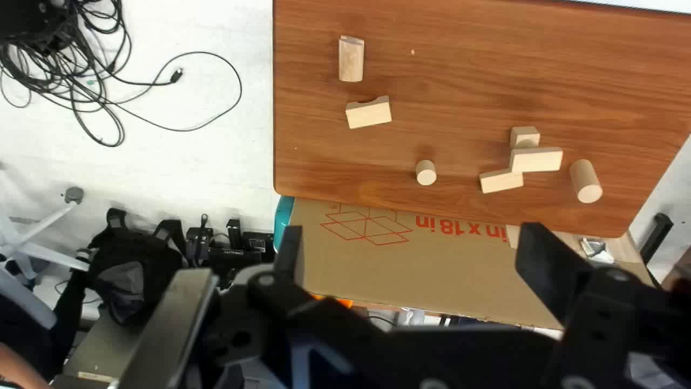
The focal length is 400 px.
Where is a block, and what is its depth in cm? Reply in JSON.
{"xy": [365, 114], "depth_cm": 56.1}
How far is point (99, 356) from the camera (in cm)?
187.2
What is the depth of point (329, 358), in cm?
8.4
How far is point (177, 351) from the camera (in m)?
0.085
